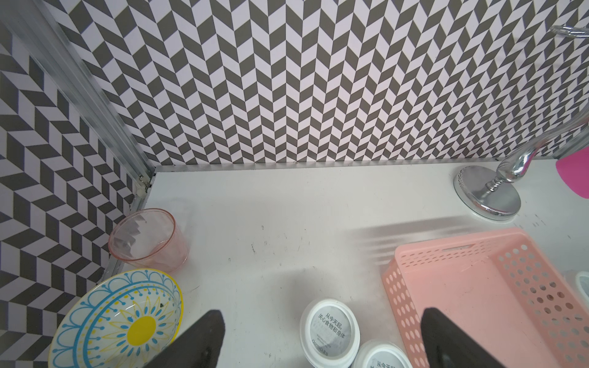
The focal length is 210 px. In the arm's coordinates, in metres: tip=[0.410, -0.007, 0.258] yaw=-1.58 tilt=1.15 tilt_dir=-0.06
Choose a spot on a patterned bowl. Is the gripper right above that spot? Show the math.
Patterned bowl: pixel (117, 321)
Going straight down, the gripper lands at: (288, 351)
Error right in the picture ≈ -0.222 m
Error up in the picture ≈ 0.028 m
Picture right, in the arm's axes = (cos(yaw), sin(yaw)) = (cos(-1.58), sin(-1.58)) = (-0.009, -1.000)
Picture up, in the arm's axes = (-sin(yaw), cos(yaw)) = (1.000, -0.009)
Move = error right · picture right + error up · picture up = -0.222 · (-0.009, -1.000) + 0.028 · (1.000, -0.009) = (0.030, 0.222) m
New position = tip + move = (0.410, -0.007) + (0.030, 0.222) = (0.440, 0.215) m
Distance to move = √(0.030² + 0.222²) = 0.224 m
Lined up (within 0.02 m)? 0.224 ≥ 0.02, so no
